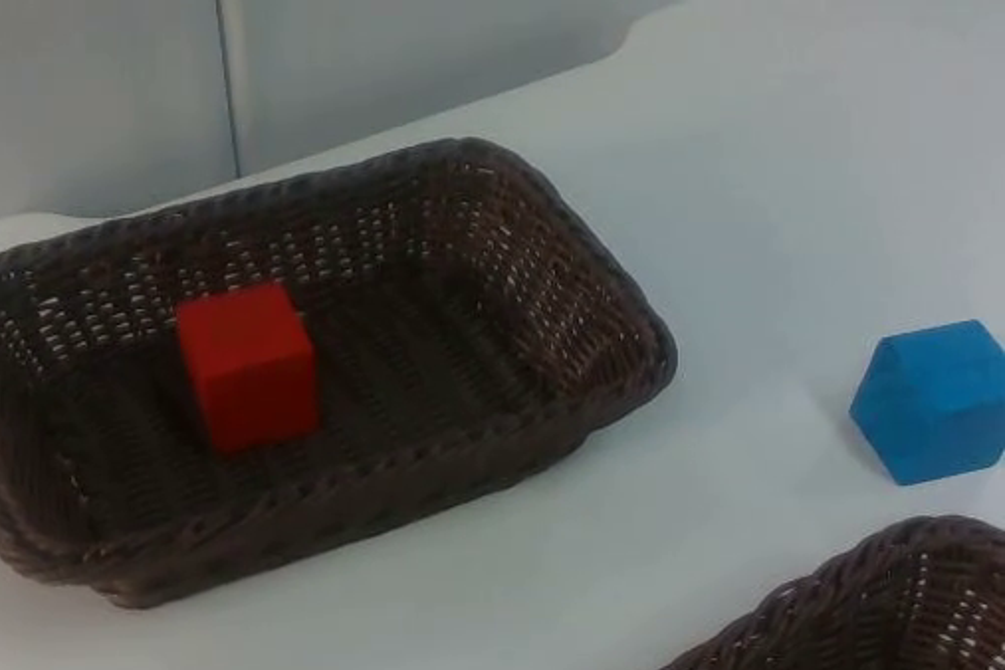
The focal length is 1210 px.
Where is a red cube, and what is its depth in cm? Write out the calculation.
Pixel: (248, 367)
Edge pixels: (233, 292), (270, 442)
Span in the image = √((270 − 233)² + (442 − 292)²) = 154 px
Actual span ≈ 6.8 cm
Distance = focal length × actual span ÷ span in the image = 1210 × 6.8 ÷ 154 = 53.4 cm
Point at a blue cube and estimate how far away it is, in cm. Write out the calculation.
Pixel: (930, 399)
Edge pixels: (917, 332), (945, 476)
Span in the image = √((945 − 917)² + (476 − 332)²) = 147 px
Actual span ≈ 6.7 cm
Distance = focal length × actual span ÷ span in the image = 1210 × 6.7 ÷ 147 = 55.1 cm
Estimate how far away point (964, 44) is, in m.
0.789
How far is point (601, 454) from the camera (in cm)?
56.9
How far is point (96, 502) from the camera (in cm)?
52.9
